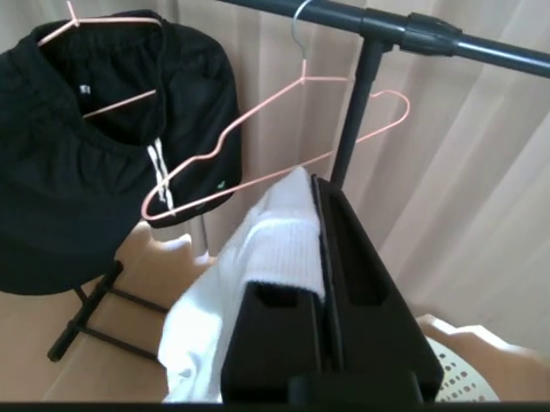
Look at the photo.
**How distant is the surface at column 447, row 46 from the surface at column 372, row 201?
a. 290 mm
b. 476 mm
c. 784 mm
d. 1290 mm**
c. 784 mm

**Distance of the surface at column 59, row 109 relative to the surface at column 246, row 58?
a. 454 mm
b. 738 mm
c. 1953 mm
d. 1201 mm**
a. 454 mm

**Camera distance of the surface at column 296, row 38?
a. 543 mm
b. 804 mm**
b. 804 mm

**Which would the camera see as farther away: the surface at column 59, row 109 or the surface at column 246, row 58?
a. the surface at column 246, row 58
b. the surface at column 59, row 109**
a. the surface at column 246, row 58

**More than 200 mm between the camera and the surface at column 447, row 46?
a. Yes
b. No**
a. Yes

**From this vantage point, how far off is the surface at column 458, row 21?
a. 691 mm
b. 347 mm**
a. 691 mm

